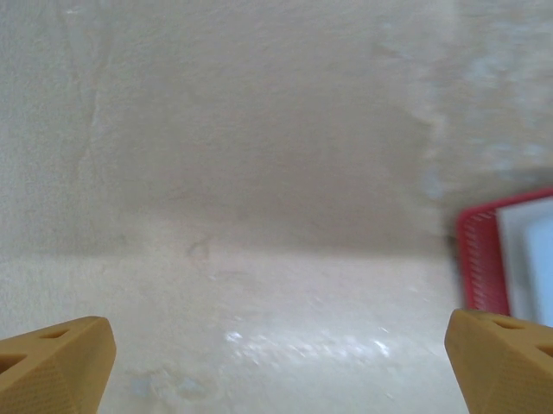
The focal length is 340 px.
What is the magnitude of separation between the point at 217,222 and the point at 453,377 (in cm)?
10.6

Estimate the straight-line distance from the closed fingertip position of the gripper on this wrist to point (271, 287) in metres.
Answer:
0.029

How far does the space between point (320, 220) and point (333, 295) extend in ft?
0.093

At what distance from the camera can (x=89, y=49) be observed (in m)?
0.111

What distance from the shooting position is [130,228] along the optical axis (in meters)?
0.121

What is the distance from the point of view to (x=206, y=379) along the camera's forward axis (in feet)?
0.428

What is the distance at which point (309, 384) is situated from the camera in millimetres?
129

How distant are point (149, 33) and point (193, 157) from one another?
0.042m

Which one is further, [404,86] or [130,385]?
[130,385]

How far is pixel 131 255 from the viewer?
0.402 feet

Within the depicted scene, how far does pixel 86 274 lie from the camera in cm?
12.5

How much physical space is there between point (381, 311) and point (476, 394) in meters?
0.043

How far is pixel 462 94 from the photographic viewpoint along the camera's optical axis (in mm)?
109

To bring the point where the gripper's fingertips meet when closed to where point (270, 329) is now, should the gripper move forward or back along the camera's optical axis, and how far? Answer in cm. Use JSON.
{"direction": "forward", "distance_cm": 3.2}

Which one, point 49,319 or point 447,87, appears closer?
point 447,87

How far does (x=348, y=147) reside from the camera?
0.371 ft

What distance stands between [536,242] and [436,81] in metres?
0.066

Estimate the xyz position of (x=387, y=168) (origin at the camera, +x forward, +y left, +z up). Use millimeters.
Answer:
(114, -39, 12)

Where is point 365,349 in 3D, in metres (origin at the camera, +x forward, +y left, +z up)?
(0.126, -0.035, -0.054)

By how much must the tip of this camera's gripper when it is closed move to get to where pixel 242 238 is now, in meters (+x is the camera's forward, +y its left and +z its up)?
(0.026, 0.012, 0.022)

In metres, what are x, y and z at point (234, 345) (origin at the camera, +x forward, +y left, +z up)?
(0.127, 0.015, -0.053)

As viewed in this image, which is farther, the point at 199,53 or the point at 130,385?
the point at 130,385

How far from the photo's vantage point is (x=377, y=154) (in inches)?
4.45

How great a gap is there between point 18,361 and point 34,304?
2.76 inches

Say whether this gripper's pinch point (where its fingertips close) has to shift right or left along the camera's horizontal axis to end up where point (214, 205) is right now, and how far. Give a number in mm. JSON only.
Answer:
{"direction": "left", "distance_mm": 21}
